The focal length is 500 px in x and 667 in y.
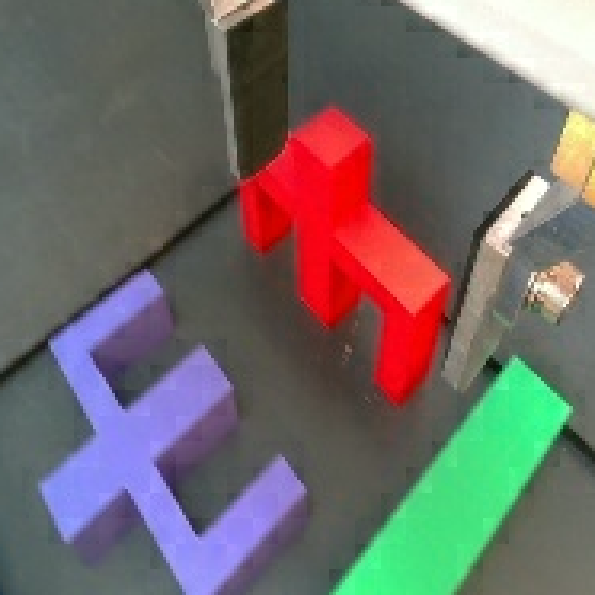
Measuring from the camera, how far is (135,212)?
0.363 m

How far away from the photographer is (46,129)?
33.4cm

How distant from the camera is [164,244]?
0.373 m

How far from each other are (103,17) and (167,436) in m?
0.224

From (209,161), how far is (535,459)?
0.278 metres

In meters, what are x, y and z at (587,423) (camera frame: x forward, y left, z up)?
(0.276, -0.167, -0.054)

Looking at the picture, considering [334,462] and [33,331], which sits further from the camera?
[33,331]

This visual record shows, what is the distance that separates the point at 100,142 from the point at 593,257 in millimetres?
318

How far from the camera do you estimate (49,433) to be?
0.304 meters

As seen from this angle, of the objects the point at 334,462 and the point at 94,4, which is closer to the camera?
the point at 334,462

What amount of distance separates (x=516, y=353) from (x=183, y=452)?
0.665 ft

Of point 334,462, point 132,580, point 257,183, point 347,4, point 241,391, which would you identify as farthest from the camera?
point 347,4

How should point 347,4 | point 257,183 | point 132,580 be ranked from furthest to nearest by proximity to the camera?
point 347,4
point 257,183
point 132,580

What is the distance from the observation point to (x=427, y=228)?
361mm

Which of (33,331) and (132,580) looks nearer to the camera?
(132,580)

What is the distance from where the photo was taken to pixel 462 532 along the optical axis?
22.6cm

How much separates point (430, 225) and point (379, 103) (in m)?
0.077

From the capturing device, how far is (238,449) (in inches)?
11.55

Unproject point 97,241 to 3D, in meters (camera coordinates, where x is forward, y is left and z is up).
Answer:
(0.349, 0.136, 0.028)

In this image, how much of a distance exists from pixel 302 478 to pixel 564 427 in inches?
6.22

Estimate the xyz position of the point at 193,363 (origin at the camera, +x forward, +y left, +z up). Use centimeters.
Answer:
(28.9, 5.9, -2.9)

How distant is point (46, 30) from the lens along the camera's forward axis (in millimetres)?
334

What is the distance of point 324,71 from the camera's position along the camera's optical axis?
0.404 metres
